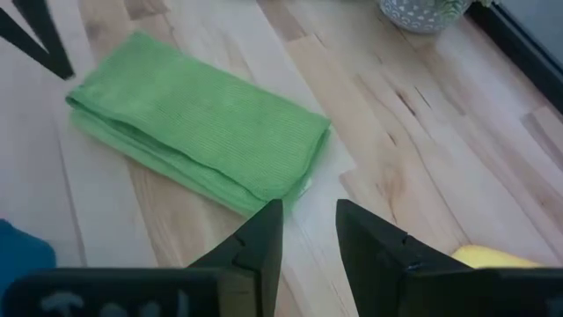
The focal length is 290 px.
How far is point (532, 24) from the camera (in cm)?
31.1
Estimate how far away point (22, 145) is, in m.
0.229
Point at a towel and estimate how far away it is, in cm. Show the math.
Position in the image: (212, 131)
Edges: (94, 71), (307, 178)
Apparent size = √((307 − 94)² + (178 − 71)²) = 238 px
True size ≈ 19.8 cm
Distance = focal length × true size / apparent size = 290 × 19.8 / 238 = 24.1 cm
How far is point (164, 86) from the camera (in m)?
0.247
